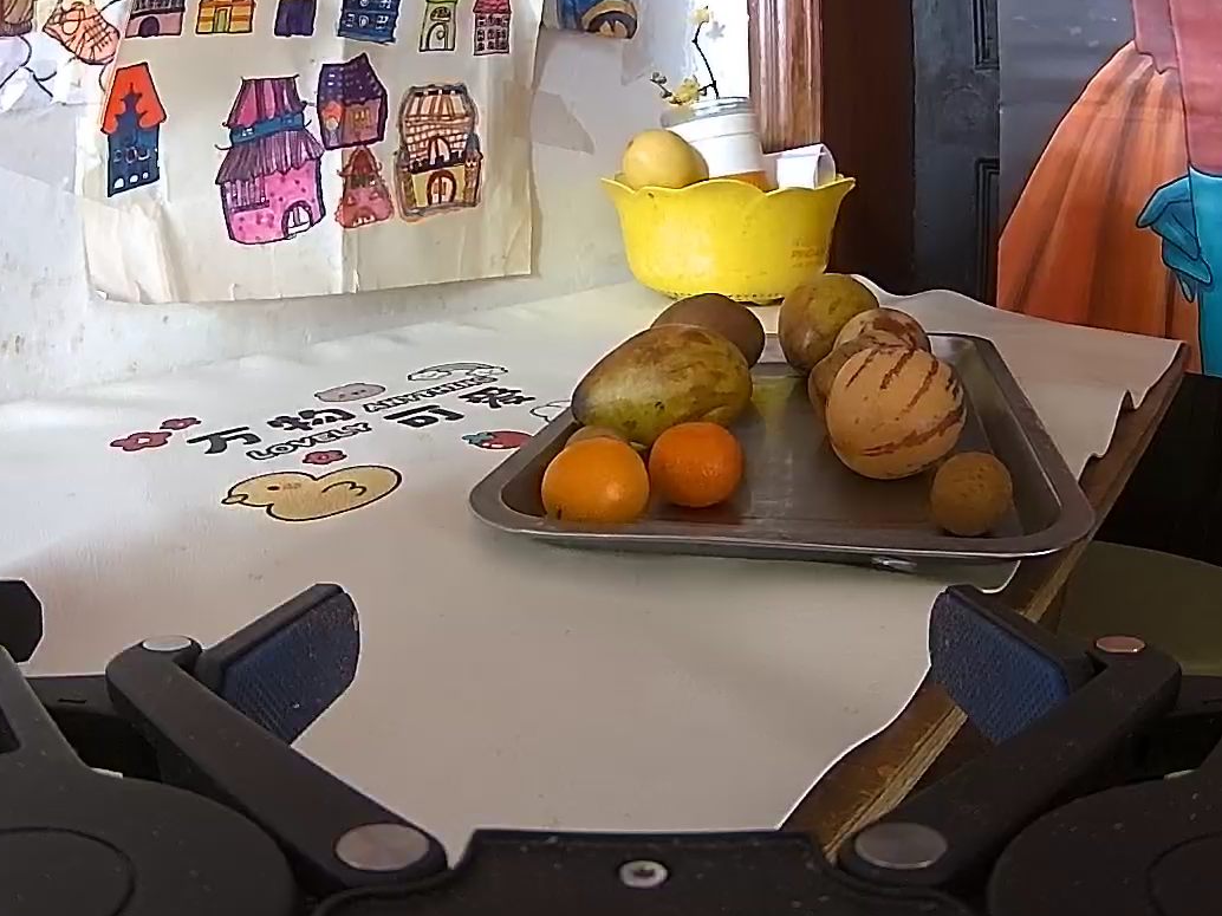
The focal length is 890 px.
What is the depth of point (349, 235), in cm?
58.9
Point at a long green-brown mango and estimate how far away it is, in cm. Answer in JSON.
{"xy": [664, 378], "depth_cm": 35.2}
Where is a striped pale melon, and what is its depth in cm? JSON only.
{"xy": [895, 414], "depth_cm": 30.7}
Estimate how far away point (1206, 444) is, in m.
0.81
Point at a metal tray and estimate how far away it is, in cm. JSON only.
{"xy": [1037, 465], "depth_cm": 29.4}
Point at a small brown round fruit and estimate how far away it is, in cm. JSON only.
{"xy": [974, 494], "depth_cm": 26.6}
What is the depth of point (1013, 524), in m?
0.28
